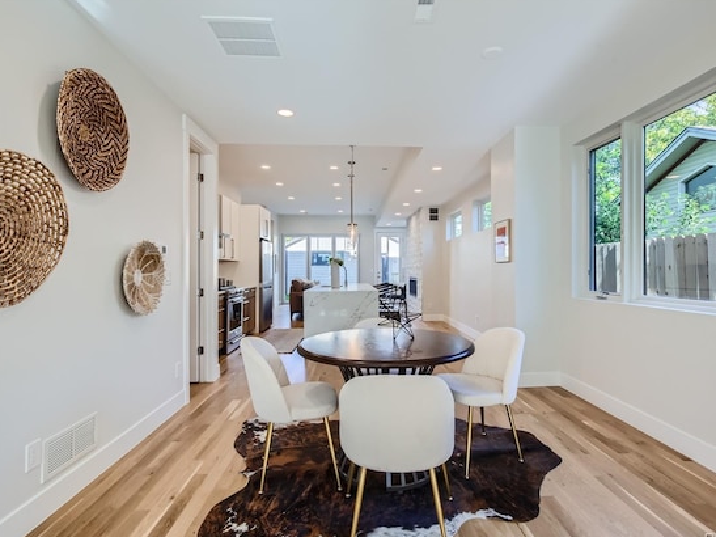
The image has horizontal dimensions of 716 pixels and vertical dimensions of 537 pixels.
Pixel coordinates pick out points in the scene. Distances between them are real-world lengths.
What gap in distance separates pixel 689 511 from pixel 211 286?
4.13m

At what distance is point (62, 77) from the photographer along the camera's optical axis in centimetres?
206

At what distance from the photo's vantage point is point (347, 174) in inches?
262

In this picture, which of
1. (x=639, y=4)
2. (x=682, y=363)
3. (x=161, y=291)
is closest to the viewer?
(x=639, y=4)

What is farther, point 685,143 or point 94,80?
point 685,143

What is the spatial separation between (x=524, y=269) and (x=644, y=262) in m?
1.03

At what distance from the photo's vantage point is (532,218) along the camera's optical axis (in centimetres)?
379

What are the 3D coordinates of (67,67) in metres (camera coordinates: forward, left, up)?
(2.09, 1.57, 1.09)

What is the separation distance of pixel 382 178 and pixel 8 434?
242 inches

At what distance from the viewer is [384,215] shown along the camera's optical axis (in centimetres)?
1011

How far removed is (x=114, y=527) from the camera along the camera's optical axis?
1805 millimetres

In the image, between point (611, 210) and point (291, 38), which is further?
point (611, 210)

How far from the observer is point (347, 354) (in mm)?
1977

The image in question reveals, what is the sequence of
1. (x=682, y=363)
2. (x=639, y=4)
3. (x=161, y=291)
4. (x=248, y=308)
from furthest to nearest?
(x=248, y=308) → (x=161, y=291) → (x=682, y=363) → (x=639, y=4)

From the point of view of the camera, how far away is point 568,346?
365 cm

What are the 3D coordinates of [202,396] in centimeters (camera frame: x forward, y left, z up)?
(369, 151, -124)

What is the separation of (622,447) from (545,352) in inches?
54.2

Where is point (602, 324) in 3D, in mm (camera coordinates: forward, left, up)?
(3179, -2127, -483)

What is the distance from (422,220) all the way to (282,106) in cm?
586

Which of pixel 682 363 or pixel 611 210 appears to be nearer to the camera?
pixel 682 363

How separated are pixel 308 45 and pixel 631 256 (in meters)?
2.93

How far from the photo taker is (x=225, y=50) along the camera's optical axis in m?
2.44

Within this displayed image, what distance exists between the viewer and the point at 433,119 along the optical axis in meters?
3.52
